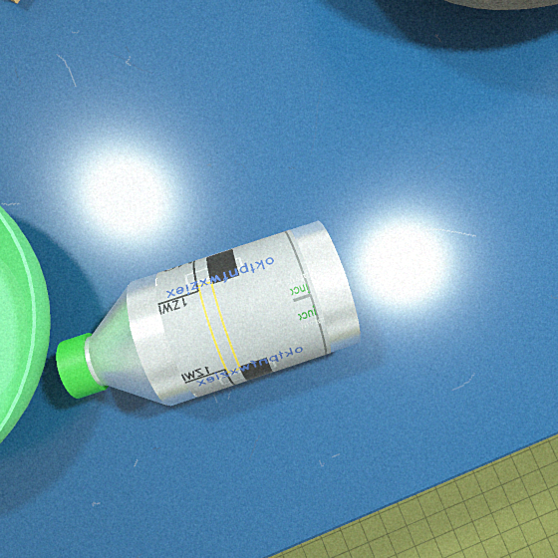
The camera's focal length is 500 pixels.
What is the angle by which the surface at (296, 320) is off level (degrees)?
approx. 22°
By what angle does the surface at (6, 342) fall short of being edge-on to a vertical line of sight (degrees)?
approx. 90°
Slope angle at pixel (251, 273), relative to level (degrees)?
approx. 25°
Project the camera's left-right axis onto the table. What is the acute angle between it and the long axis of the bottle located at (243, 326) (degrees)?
approx. 18°
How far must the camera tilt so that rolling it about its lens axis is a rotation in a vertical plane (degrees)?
approx. 83°
